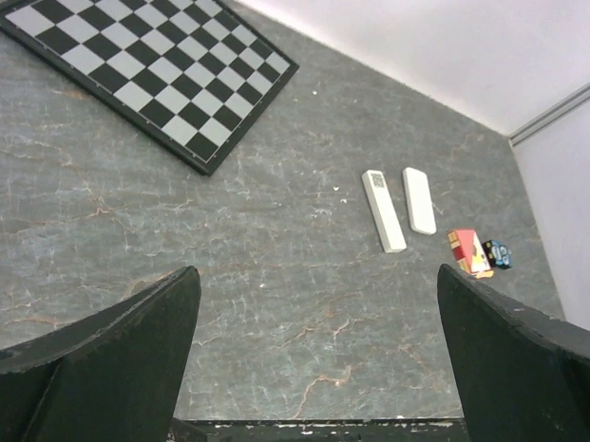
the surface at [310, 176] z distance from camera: 0.664 meters
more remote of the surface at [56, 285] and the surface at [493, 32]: the surface at [493, 32]
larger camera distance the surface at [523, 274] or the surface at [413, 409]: the surface at [523, 274]
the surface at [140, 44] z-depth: 0.588 meters
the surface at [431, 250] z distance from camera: 0.732 meters
